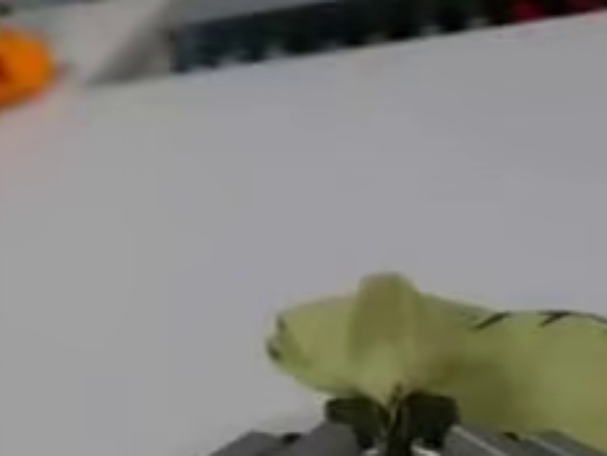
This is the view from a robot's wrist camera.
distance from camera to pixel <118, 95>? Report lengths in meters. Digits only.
0.622

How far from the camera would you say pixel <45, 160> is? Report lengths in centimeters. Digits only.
54.8

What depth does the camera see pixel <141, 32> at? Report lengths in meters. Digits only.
0.806

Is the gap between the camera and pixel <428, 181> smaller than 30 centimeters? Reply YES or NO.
NO

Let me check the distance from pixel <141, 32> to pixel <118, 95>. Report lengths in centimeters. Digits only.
20.5

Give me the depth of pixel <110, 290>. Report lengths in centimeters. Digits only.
39.6

